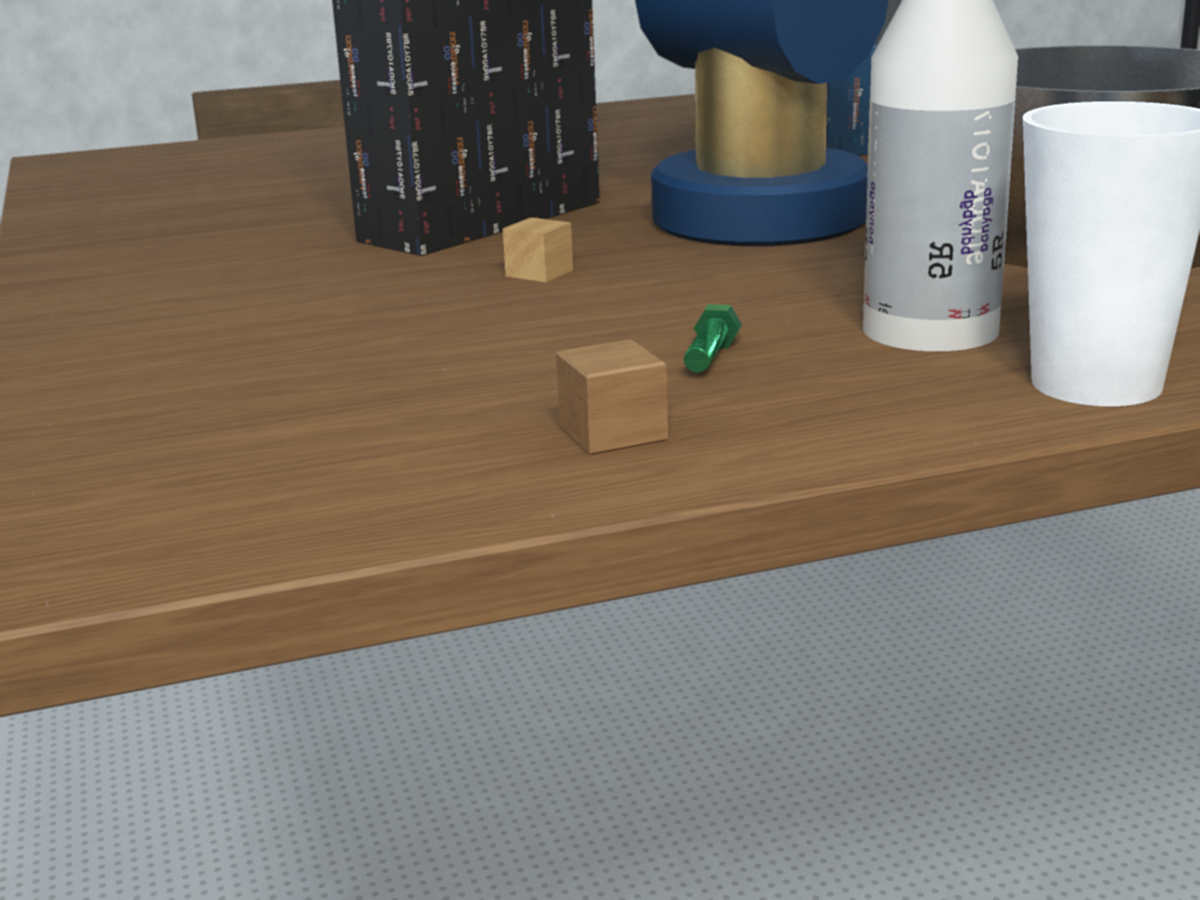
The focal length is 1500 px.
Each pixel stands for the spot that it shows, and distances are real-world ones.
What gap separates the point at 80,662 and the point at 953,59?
1.393ft

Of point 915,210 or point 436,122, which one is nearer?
point 915,210

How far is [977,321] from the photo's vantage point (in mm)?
686

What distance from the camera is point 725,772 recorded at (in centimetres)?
164.0

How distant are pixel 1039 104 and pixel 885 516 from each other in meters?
0.315

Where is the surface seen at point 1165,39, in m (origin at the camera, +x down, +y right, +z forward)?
(-1.035, 1.426, 3.791)

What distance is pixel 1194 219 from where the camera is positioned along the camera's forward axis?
1.933 feet

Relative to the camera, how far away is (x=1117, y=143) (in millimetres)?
567

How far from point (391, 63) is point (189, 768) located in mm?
1076

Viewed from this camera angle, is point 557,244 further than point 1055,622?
No

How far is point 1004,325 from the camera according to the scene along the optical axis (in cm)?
71.9

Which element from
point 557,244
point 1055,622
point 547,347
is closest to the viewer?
point 547,347

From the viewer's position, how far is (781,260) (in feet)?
2.755

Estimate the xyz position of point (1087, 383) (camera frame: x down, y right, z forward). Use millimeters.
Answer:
(-27, 199, 615)

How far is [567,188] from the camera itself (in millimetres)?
956

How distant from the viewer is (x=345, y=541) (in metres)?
0.524

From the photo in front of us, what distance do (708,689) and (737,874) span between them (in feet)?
1.131
